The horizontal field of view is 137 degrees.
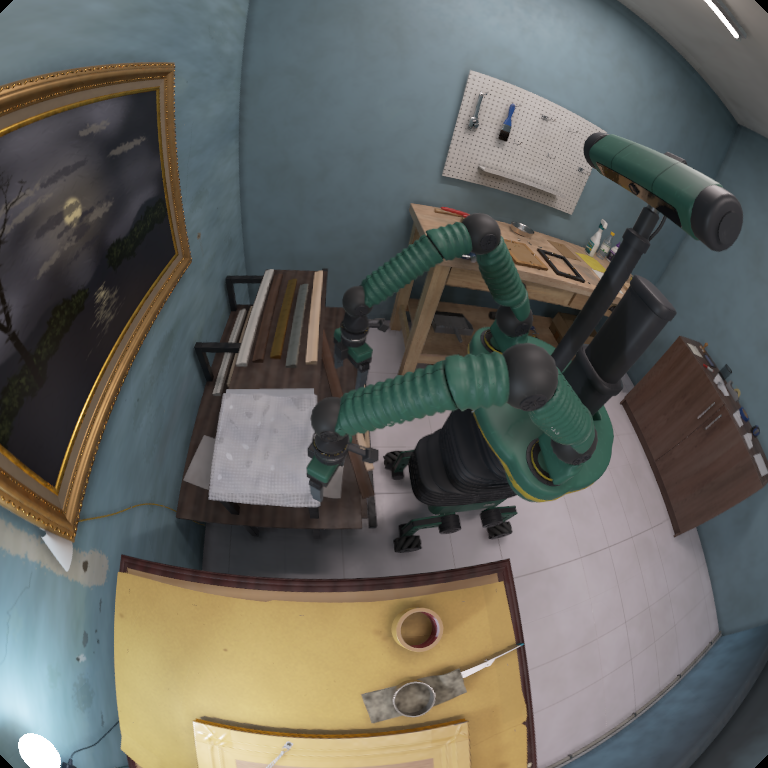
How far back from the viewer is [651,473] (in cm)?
176.7

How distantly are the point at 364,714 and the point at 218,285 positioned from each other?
164.4cm

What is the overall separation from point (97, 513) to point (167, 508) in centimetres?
39.7

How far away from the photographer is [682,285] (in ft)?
5.777

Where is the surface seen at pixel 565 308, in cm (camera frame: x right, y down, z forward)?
(146.7, -61.0, 226.8)

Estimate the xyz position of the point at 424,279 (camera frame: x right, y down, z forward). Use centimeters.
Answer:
(26.4, -68.0, 200.8)

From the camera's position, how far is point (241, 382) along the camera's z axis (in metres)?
1.019

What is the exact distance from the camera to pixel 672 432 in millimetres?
1607

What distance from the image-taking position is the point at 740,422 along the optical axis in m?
1.088

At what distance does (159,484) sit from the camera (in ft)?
2.692

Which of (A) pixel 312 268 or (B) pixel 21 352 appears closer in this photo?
(B) pixel 21 352

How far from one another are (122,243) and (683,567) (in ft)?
10.704

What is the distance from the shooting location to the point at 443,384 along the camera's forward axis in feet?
1.342

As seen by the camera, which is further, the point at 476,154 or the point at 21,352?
the point at 476,154

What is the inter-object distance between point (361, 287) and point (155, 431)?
0.767m

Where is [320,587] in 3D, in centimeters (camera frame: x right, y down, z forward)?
(-12.5, 40.1, 53.8)

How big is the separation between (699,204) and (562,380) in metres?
0.337

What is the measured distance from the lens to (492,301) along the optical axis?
218.7 centimetres

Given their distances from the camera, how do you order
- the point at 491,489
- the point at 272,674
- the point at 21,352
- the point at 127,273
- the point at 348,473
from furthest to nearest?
the point at 348,473, the point at 491,489, the point at 127,273, the point at 272,674, the point at 21,352

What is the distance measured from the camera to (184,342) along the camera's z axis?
1.031 m

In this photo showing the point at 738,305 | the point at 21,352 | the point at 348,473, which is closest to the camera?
the point at 21,352

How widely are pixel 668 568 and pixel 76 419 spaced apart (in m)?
2.900

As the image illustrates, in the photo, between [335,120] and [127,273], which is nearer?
[127,273]
